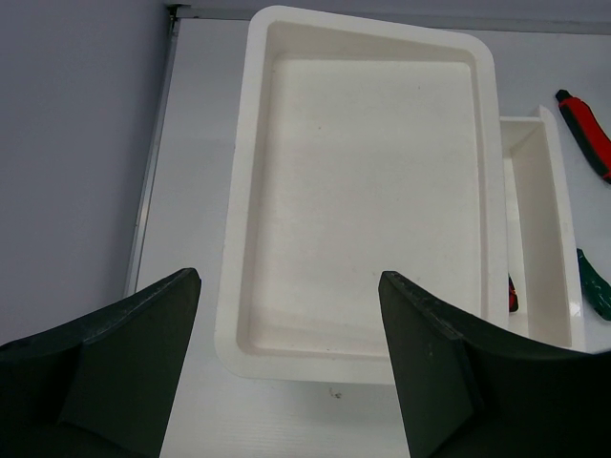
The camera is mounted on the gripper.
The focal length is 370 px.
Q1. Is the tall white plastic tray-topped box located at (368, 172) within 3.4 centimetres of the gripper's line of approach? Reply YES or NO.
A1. NO.

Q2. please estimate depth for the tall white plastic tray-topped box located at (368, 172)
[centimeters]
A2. 28.5 centimetres.

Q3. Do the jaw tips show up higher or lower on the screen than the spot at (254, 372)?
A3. Higher.

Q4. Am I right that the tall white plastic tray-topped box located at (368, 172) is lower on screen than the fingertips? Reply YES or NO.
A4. NO.

